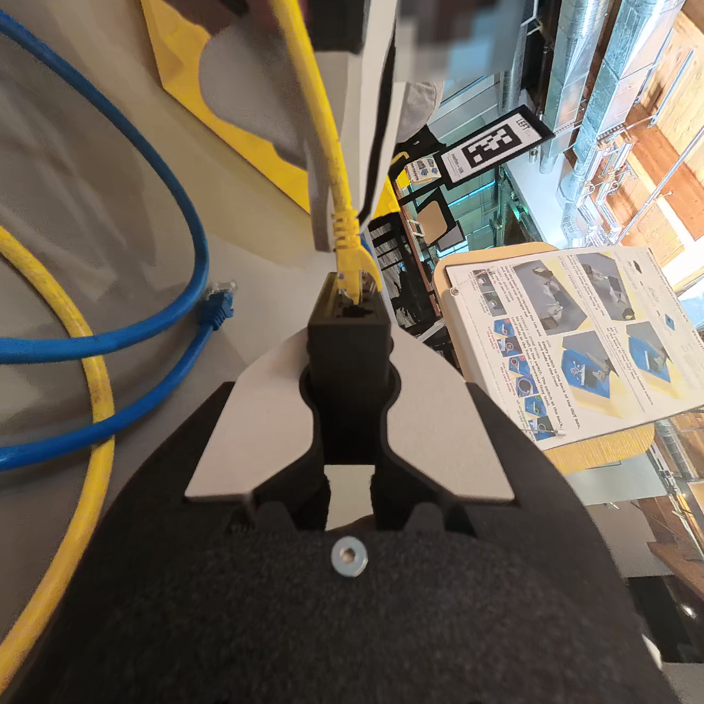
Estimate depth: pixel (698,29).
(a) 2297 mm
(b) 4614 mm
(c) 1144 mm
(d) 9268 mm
a
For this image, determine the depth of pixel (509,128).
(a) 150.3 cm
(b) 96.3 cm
b
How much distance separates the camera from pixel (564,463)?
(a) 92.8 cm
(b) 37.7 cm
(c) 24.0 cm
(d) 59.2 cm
b
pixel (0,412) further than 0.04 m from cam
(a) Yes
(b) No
a
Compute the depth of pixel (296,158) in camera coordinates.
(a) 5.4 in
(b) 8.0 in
a
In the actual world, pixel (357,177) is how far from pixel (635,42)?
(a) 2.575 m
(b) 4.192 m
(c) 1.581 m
b
